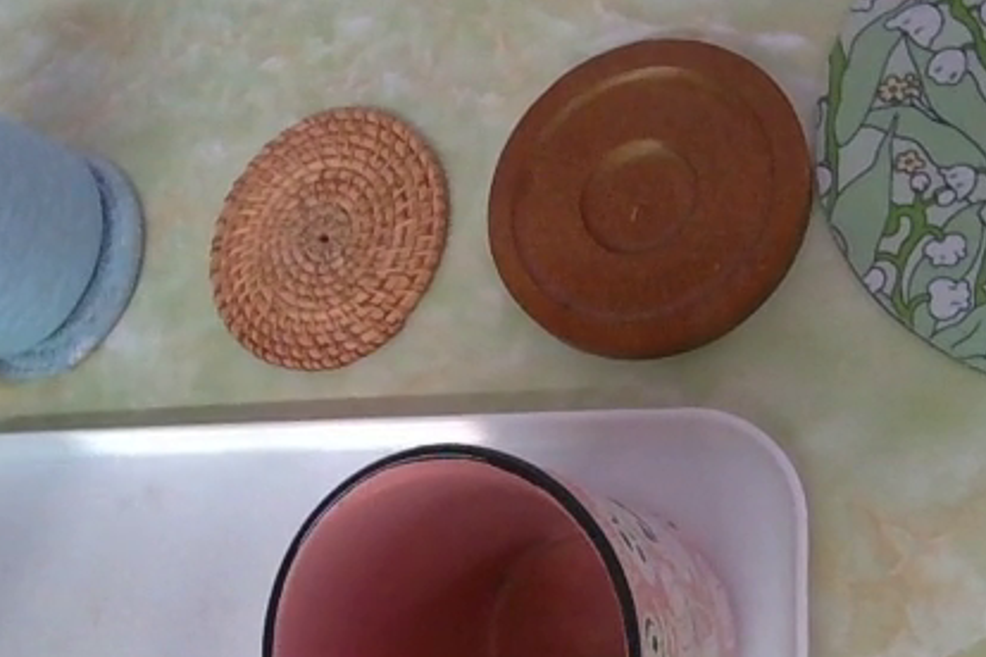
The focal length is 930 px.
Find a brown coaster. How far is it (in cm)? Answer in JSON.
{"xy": [334, 220], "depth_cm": 36.3}
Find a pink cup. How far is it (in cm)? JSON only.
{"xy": [498, 646], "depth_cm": 30.0}
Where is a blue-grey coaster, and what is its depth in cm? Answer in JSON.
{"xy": [117, 277], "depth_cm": 40.3}
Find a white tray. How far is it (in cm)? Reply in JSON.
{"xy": [96, 565], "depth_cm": 38.5}
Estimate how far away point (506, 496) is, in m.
0.237
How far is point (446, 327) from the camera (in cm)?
34.1
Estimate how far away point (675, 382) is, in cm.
30.3
